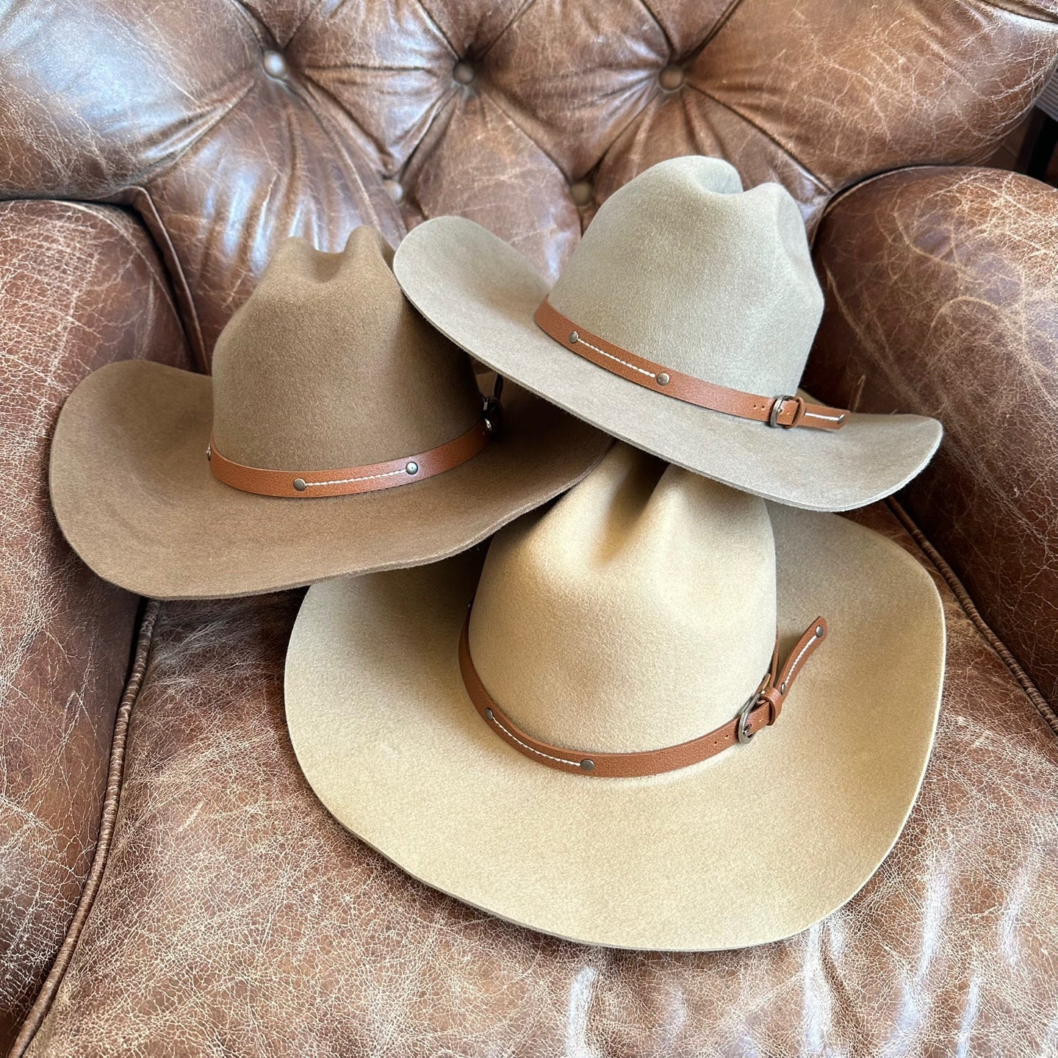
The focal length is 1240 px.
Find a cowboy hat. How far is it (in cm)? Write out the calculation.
Pixel: (630, 709)
Edge pixels: (291, 725), (937, 699)
Span in pixels = √((937 - 291)² + (725 - 699)²) = 647 px
Actual span ≈ 35.4 cm
Distance = focal length · actual span / span in pixels = 1240 · 35.4 / 647 = 67.8 cm
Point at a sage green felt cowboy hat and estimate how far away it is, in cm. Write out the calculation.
Pixel: (673, 334)
Edge pixels: (423, 225), (935, 449)
Span in pixels = √((935 - 423)² + (449 - 225)²) = 559 px
Actual span ≈ 31.7 cm
Distance = focal length · actual span / span in pixels = 1240 · 31.7 / 559 = 70.3 cm
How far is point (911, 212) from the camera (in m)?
0.859
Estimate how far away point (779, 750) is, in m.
0.699
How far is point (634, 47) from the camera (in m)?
0.943
